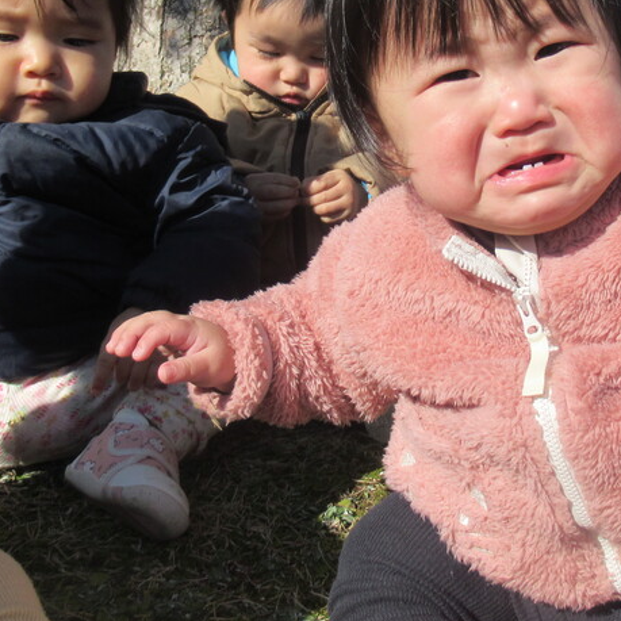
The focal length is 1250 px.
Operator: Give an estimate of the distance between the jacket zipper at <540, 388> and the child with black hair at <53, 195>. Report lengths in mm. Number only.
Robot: 484
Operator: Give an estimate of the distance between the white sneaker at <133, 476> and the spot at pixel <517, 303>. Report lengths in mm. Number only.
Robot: 320
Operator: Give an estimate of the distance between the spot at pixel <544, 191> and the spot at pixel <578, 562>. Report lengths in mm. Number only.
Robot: 214
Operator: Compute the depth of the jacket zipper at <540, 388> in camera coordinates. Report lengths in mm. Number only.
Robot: 690
